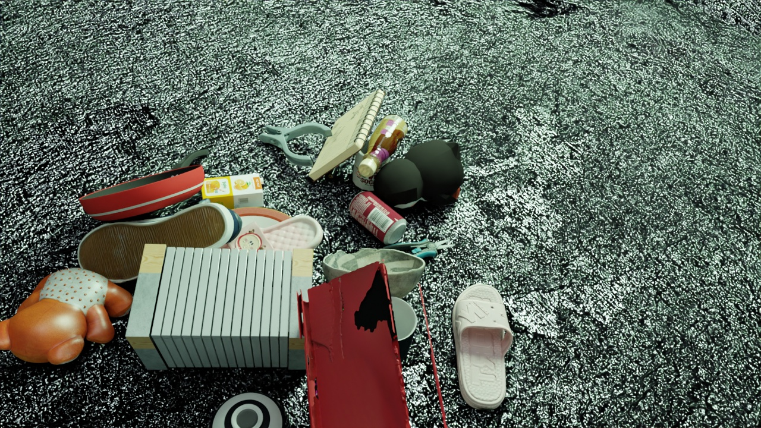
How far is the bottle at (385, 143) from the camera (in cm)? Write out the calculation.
Endpoints: (400, 116), (361, 176)
True size ≈ 14.4 cm
Size in the image = √((400 - 361)² + (176 - 116)²) = 72 px
Focal length ≈ 550 px
Depth = focal length · true size / size in the image = 550 · 14.4 / 72 = 110.0 cm
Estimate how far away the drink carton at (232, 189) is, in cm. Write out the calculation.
Endpoints: (201, 194), (263, 190)
True size ≈ 12.5 cm
Size in the image = √((263 - 201)² + (194 - 190)²) = 62 px
Depth = focal length · true size / size in the image = 550 · 12.5 / 62 = 110.9 cm
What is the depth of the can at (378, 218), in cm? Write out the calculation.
Endpoints: (352, 198), (402, 238)
True size ≈ 12.7 cm
Size in the image = √((402 - 352)² + (238 - 198)²) = 64 px
Depth = focal length · true size / size in the image = 550 · 12.7 / 64 = 109.1 cm
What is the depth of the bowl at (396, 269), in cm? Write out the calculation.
Endpoints: (324, 258), (419, 281)
True size ≈ 17.2 cm
Size in the image = √((419 - 324)² + (281 - 258)²) = 98 px
Depth = focal length · true size / size in the image = 550 · 17.2 / 98 = 96.5 cm
